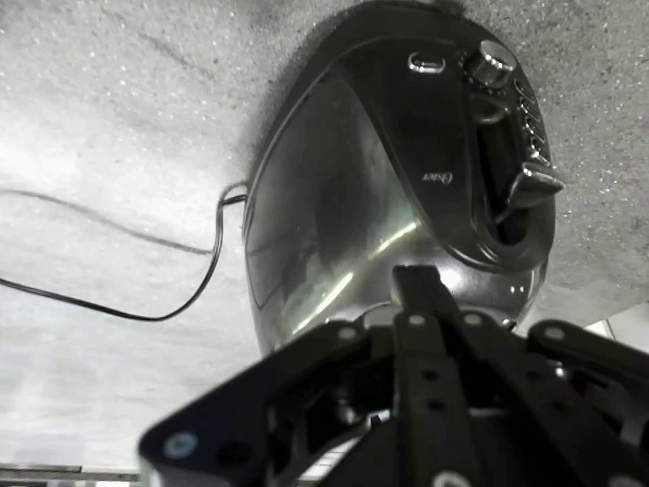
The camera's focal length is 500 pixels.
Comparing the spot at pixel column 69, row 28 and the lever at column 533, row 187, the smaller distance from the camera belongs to the lever at column 533, row 187.
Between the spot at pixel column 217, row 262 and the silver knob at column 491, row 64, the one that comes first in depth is the silver knob at column 491, row 64.
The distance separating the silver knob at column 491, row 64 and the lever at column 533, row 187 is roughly 70 millimeters.
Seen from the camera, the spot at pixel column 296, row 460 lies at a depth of 105 millimeters.
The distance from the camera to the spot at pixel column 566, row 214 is 504 millimeters.
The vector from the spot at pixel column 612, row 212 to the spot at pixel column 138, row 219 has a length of 470 millimeters.
